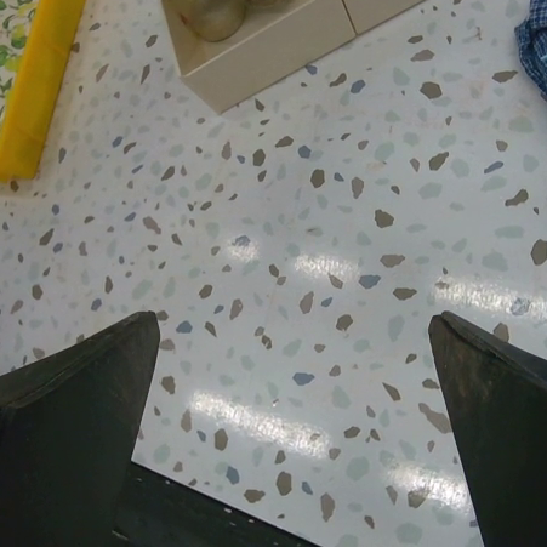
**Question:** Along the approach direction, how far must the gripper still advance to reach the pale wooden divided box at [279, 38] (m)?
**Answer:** 0.365 m

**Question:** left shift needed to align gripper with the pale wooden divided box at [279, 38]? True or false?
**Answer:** true

